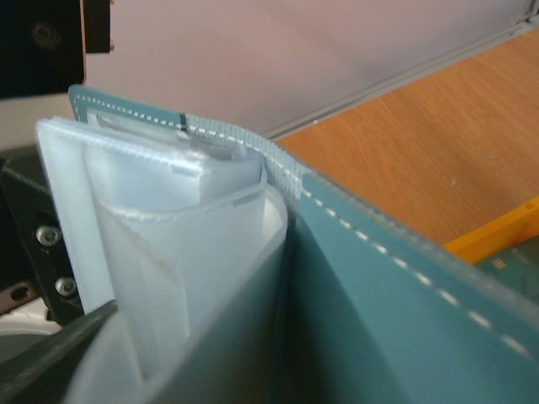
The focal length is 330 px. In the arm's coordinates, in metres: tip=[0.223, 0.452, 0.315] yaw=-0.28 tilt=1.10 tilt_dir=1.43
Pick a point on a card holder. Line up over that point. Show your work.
Card holder: pixel (367, 316)
Spot straight below the gripper: below the picture
Gap right in the picture: about 0.027 m
Gap up in the picture: about -0.011 m, ignoring height (the point only appears above the landing spot because of the viewpoint)
Picture right, in the arm's axes = (cos(yaw), sin(yaw)) = (cos(-0.28), sin(-0.28)) = (0.961, -0.276)
Picture up, in the arm's axes = (-sin(yaw), cos(yaw)) = (0.276, 0.961)
Move = gap right * picture right + gap up * picture up = 0.027 * (0.961, -0.276) + (-0.011) * (0.276, 0.961) = (0.023, -0.018) m
New position = tip + move = (0.223, 0.452) + (0.023, -0.018) = (0.246, 0.434) m
Length of the move = sqrt(0.023^2 + (-0.018)^2) = 0.029 m
Lined up before the move (within 0.02 m)? 0.029 >= 0.02, so no
